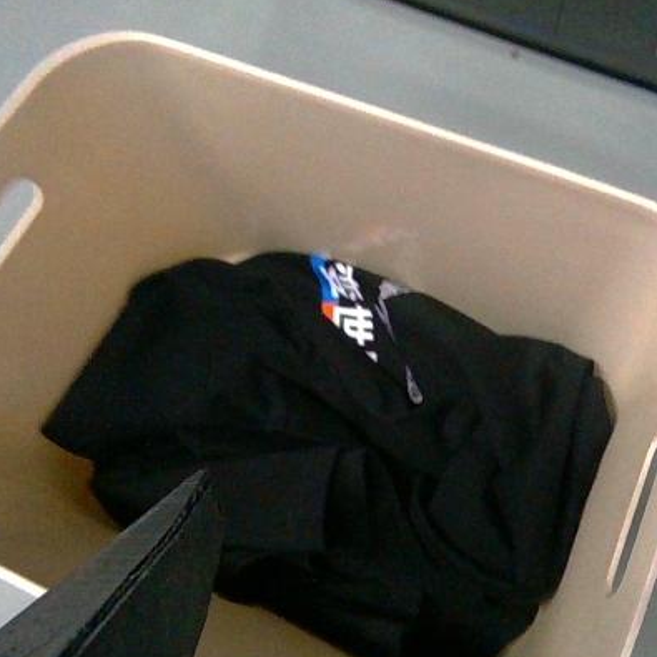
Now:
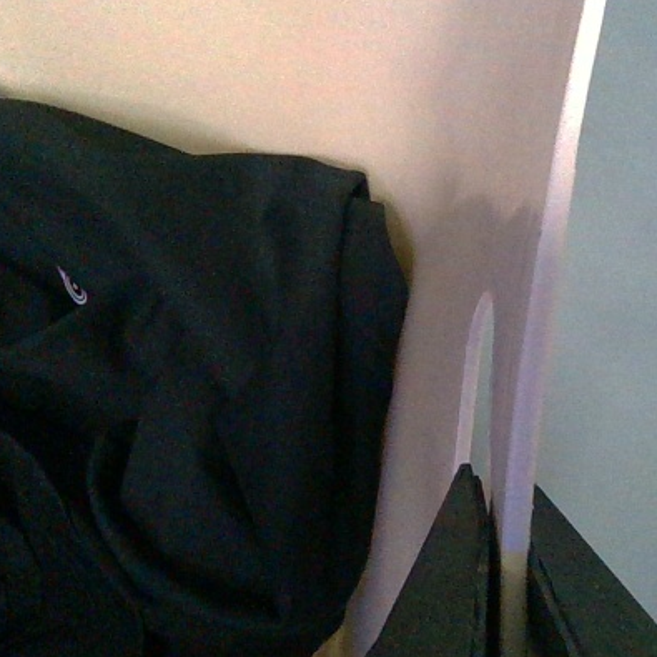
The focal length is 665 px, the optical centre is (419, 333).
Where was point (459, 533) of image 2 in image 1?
on the gripper
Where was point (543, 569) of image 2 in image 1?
on the gripper
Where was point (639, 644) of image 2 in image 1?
on the gripper
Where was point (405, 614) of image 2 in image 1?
on the gripper
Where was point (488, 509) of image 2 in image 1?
on the gripper
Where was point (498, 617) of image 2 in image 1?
on the gripper
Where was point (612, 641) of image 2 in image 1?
on the gripper
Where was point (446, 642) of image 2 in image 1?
on the gripper
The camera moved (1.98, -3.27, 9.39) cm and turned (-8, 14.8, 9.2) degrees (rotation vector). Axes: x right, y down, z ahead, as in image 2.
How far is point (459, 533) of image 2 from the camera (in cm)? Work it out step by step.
In image 1: it moves with the camera, so can't triangulate
Depth ~ 8.0 cm
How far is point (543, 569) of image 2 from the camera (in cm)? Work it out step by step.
In image 1: it moves with the camera, so can't triangulate
Depth ~ 7.5 cm
